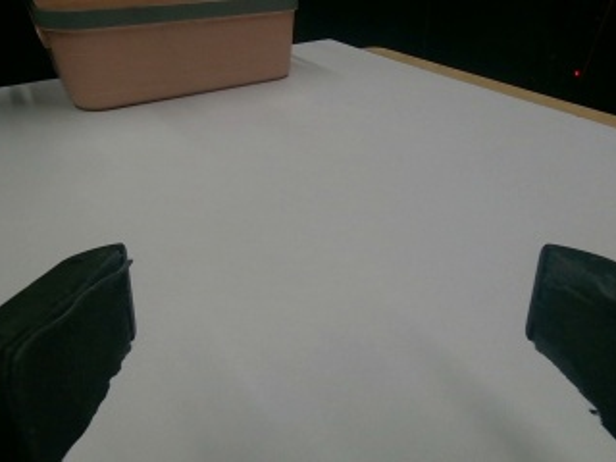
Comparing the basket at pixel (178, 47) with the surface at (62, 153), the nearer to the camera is the surface at (62, 153).
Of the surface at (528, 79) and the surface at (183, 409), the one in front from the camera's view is the surface at (183, 409).
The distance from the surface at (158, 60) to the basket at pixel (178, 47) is 0.023 m.
